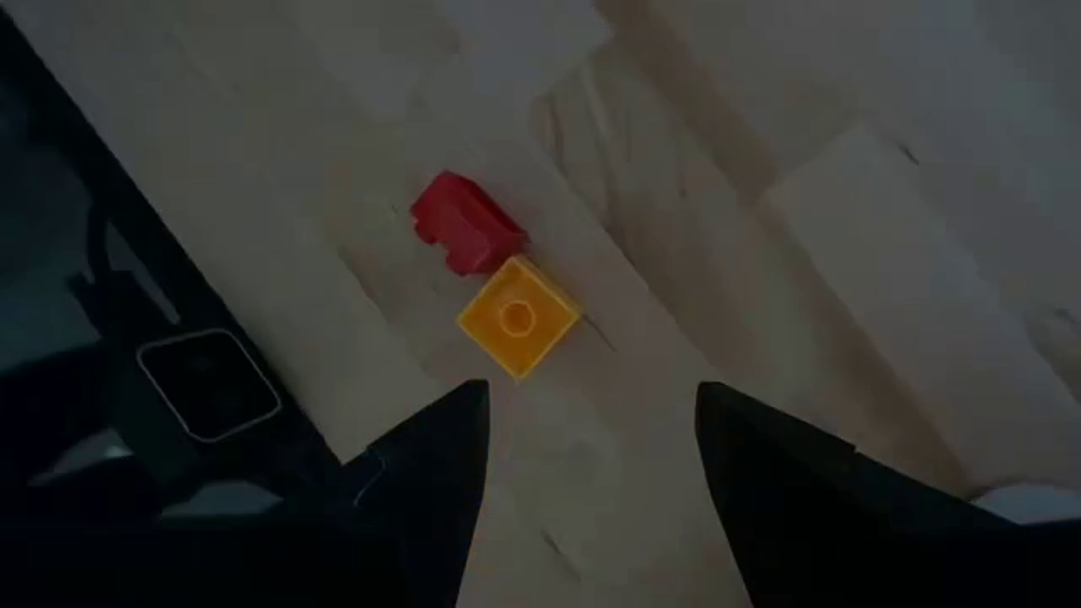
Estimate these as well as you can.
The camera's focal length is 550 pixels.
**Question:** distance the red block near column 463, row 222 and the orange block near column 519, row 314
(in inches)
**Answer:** 1.5

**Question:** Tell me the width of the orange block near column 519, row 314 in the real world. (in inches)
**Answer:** 1.2

